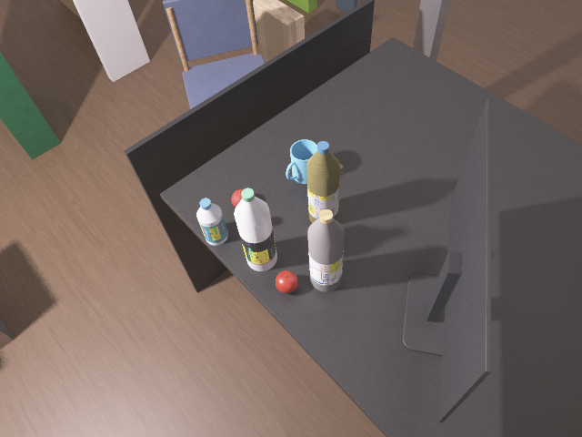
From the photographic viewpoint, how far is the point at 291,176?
1.562 metres

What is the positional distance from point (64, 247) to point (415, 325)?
200.2 cm

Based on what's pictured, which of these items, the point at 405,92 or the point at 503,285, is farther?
the point at 405,92

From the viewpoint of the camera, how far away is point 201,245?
2.124m

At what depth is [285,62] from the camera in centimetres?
176.7

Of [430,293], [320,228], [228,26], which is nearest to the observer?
[320,228]

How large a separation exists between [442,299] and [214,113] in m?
0.988

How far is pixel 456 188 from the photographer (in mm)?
1275

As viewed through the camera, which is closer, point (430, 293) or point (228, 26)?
point (430, 293)

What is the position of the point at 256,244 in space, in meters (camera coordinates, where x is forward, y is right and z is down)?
(1.253, -0.088, 0.067)

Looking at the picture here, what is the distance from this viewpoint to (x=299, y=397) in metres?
2.059

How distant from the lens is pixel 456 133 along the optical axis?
162.1 cm

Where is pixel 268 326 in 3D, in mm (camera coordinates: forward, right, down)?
(2244, -103, 498)

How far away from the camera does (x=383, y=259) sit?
4.513 feet

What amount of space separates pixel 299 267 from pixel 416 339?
369mm

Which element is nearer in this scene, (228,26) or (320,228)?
(320,228)

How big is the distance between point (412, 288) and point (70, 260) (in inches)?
74.51

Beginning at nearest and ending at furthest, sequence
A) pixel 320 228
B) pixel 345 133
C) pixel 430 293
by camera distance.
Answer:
pixel 320 228 < pixel 430 293 < pixel 345 133

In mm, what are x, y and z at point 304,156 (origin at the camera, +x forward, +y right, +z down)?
(1555, 42, -199)

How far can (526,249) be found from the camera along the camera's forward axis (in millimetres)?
1364

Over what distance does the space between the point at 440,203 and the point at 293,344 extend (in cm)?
104.4

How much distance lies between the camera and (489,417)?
44.42 inches

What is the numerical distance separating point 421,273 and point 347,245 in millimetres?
220
